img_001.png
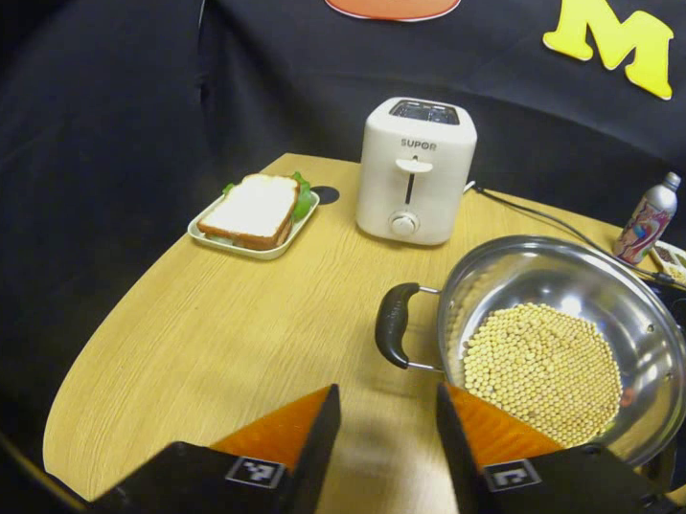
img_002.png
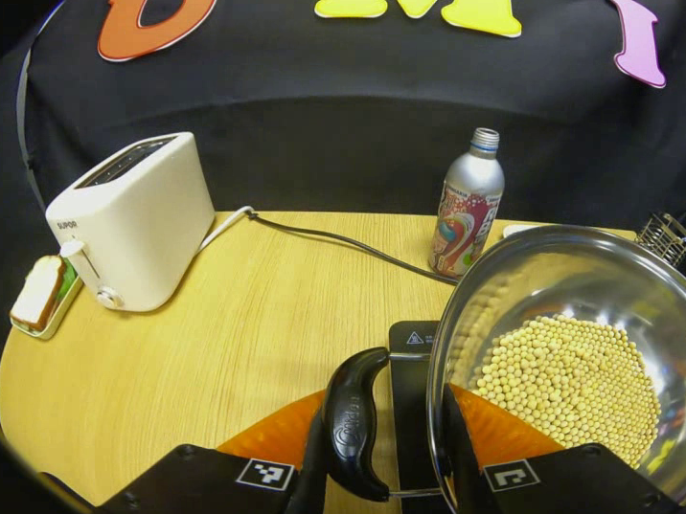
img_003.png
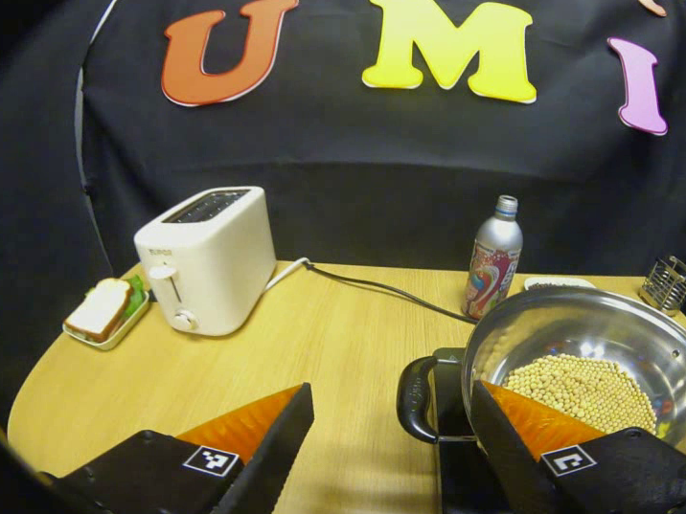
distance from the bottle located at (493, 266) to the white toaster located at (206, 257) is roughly 326 mm
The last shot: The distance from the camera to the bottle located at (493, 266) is 325 mm.
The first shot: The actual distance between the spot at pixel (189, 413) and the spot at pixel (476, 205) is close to 476 mm.
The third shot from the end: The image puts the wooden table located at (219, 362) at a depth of 234 mm.
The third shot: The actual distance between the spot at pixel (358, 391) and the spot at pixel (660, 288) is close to 516 mm.
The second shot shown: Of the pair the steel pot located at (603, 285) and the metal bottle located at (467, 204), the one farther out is the metal bottle.
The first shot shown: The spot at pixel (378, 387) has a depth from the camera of 221 mm.
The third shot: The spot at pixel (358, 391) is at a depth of 283 mm.
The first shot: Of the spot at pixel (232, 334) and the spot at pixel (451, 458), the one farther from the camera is the spot at pixel (232, 334).
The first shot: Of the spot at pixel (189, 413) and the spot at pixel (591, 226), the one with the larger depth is the spot at pixel (591, 226).
